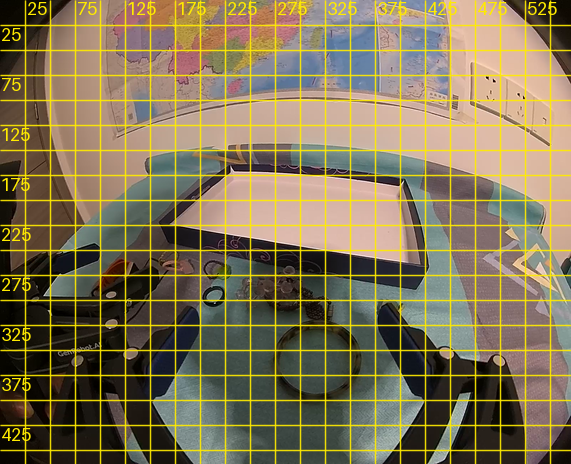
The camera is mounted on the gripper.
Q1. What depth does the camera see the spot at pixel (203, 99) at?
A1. 38.2 cm

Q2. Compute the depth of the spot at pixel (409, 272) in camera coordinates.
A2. 16.8 cm

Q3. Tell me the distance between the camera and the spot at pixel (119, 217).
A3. 33.1 cm

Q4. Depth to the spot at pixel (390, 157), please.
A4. 34.3 cm

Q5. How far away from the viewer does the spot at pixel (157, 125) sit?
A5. 45.2 cm

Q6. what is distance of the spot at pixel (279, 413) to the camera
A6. 11.4 cm

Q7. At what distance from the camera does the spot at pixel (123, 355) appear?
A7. 5.7 cm

